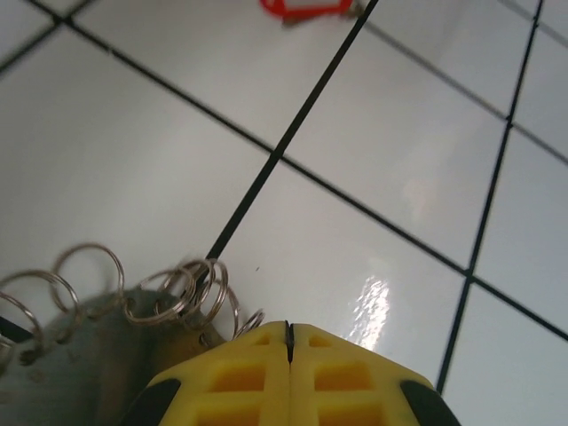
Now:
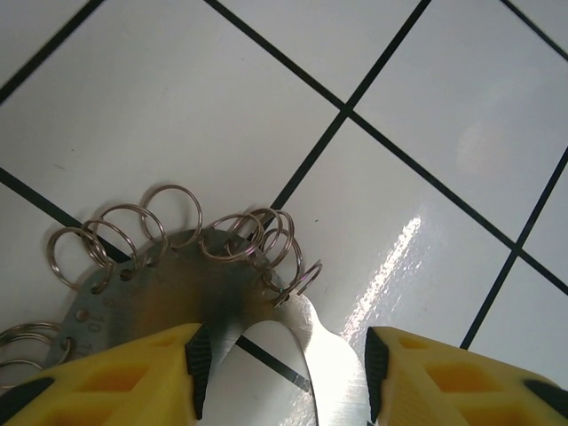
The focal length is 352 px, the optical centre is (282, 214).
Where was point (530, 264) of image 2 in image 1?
[485, 289]
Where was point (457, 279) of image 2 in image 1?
[416, 315]
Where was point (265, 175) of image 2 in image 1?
[197, 225]
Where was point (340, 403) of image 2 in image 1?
out of view
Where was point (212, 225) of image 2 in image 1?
[139, 286]
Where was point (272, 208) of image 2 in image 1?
[207, 259]
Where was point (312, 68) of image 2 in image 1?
[238, 118]
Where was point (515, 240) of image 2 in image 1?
[466, 267]
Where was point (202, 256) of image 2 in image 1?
[126, 322]
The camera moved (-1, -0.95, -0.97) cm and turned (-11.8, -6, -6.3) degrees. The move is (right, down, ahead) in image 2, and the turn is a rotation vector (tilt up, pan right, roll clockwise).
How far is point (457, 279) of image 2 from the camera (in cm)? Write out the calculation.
Match in image 1: (416, 315)
Lens distortion: small
With the camera's turn undone = (416, 315) rotated by (11.8, 6, 6.3) degrees = (445, 259)
Shift in y = 259 - 279 = -20 px
Pixels from centre = 259 - 214 = 45 px
Depth = (focal length × move down - pixels from centre × move ahead) / shift = (352 × (-0.95) - 45 × (-0.97)) / (-20) = (-334.4 - (-43.65)) / (-20) = -290.75 / (-20) = 14.5 cm
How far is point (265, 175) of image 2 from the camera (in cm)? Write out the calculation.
Match in image 1: (197, 225)
Lens distortion: small
With the camera's turn undone = (197, 225) rotated by (11.8, 6, 6.3) degrees = (237, 145)
Shift in y = 145 - 175 = -30 px
Pixels from centre = 145 - 214 = -69 px
Depth = (focal length × move down - pixels from centre × move ahead) / shift = (352 × (-0.95) - (-69) × (-0.97)) / (-30) = (-334.4 - 66.93) / (-30) = -401.33 / (-30) = 13.4 cm
